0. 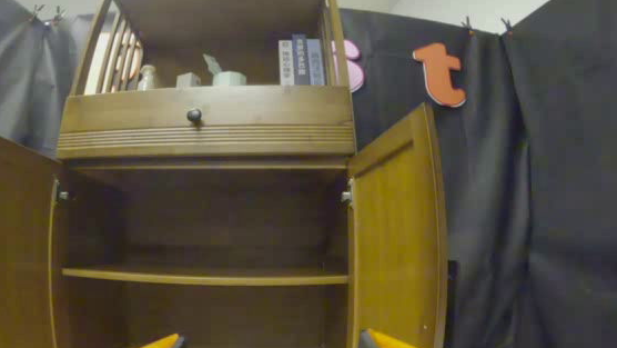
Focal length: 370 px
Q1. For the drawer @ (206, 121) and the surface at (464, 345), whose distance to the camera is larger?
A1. the surface at (464, 345)

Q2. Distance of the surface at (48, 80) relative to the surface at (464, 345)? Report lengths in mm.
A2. 1636 mm

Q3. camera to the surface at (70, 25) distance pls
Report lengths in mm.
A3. 981 mm

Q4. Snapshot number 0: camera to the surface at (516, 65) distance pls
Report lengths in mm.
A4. 1161 mm

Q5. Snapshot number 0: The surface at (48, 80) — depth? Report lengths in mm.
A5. 908 mm

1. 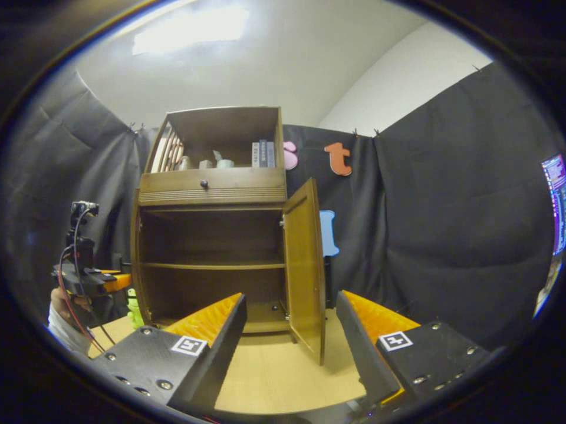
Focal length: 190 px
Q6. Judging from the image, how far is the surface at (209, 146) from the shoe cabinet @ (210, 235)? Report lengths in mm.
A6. 622 mm

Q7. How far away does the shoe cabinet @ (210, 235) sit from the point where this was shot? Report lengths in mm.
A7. 908 mm

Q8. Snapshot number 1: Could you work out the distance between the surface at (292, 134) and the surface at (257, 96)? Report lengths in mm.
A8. 1347 mm

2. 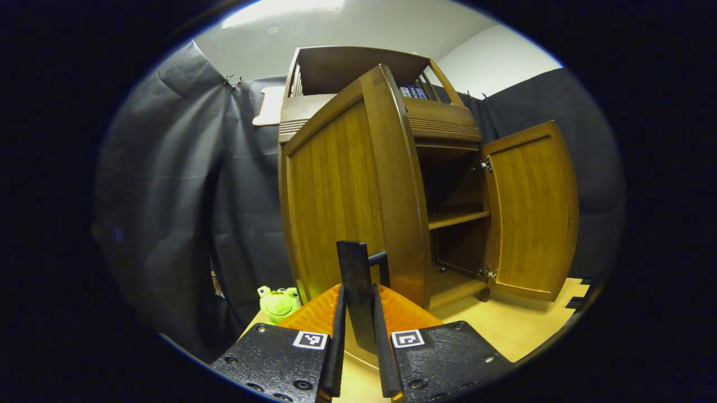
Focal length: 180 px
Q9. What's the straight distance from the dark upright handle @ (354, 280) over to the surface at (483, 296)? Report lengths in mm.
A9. 635 mm

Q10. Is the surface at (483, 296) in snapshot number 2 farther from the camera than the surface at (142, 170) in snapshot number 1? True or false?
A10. false

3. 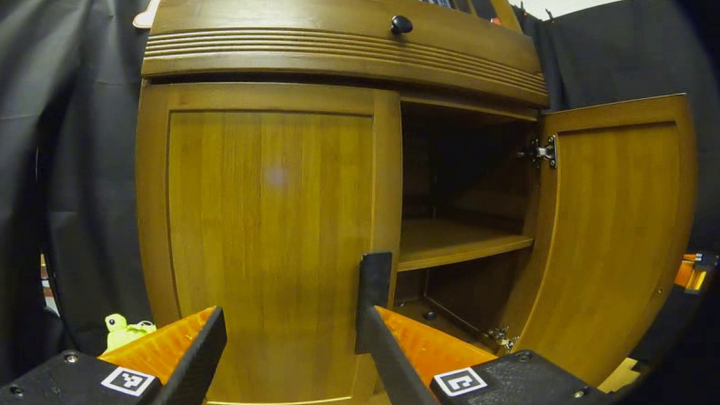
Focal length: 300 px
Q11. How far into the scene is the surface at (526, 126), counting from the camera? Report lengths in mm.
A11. 406 mm

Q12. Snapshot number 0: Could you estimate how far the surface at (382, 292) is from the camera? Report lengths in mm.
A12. 446 mm

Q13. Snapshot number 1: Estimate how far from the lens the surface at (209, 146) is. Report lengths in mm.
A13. 1043 mm

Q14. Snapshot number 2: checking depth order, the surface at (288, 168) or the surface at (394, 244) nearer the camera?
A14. the surface at (394, 244)

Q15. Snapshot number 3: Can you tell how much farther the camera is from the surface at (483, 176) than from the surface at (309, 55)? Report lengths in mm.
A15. 280 mm

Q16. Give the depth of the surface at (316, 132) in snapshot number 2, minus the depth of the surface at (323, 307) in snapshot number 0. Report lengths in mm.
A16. -662 mm

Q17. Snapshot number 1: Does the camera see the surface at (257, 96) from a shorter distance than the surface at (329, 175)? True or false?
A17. false

